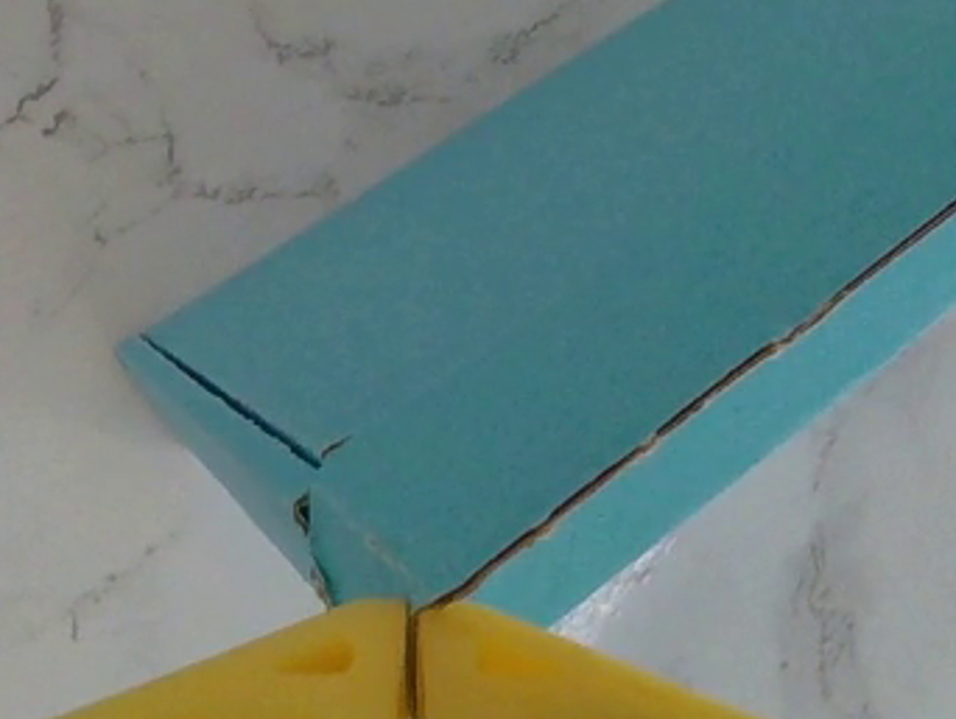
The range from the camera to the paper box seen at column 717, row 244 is 5.1 inches.
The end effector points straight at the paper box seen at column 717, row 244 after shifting 1.4 inches to the right and 0.6 inches up.
